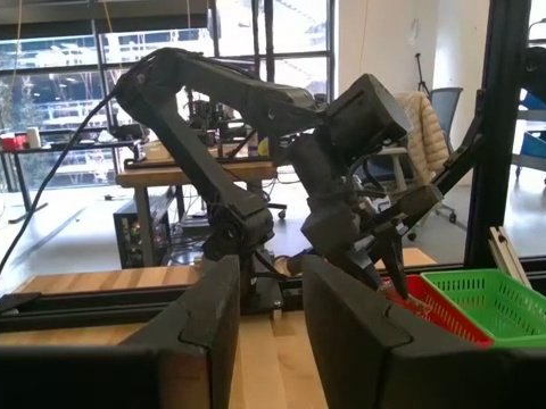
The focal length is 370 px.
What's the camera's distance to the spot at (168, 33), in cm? About 393 centimetres
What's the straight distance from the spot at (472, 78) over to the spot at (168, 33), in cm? About 321 centimetres
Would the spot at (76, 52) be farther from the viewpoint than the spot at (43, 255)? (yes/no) Yes
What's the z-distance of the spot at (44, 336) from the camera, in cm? About 49 centimetres
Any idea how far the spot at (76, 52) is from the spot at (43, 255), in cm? About 243 centimetres
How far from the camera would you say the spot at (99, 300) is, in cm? About 56 centimetres
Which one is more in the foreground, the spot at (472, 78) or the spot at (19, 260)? The spot at (19, 260)
